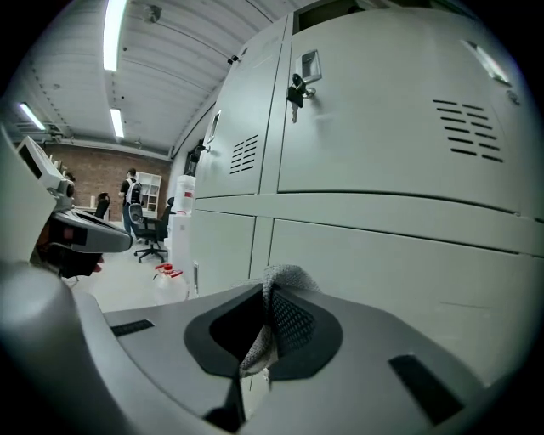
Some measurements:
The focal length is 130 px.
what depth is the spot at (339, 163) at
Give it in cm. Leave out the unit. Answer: 10.8
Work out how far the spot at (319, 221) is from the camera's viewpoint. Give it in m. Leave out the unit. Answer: 0.118
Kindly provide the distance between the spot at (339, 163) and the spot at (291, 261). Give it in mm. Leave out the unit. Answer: 110
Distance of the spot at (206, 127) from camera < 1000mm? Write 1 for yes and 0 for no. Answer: 0
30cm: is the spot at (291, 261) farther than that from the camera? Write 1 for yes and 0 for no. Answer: 0
